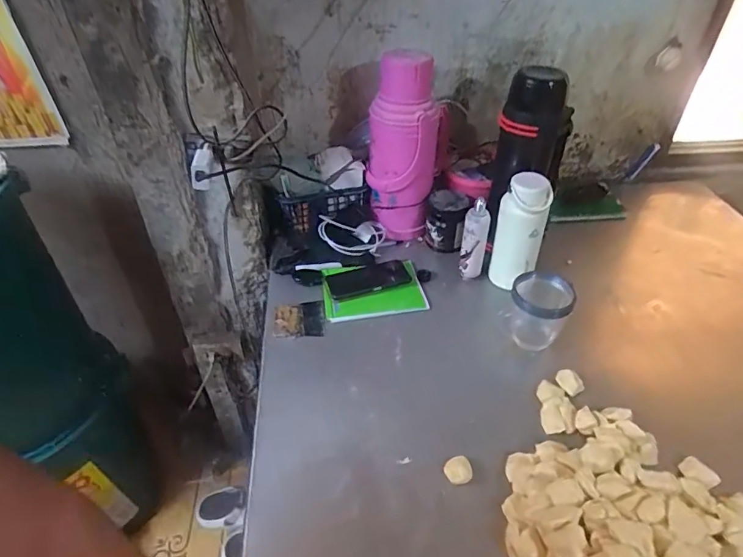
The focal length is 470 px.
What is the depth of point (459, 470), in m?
0.673
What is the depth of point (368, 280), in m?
0.972
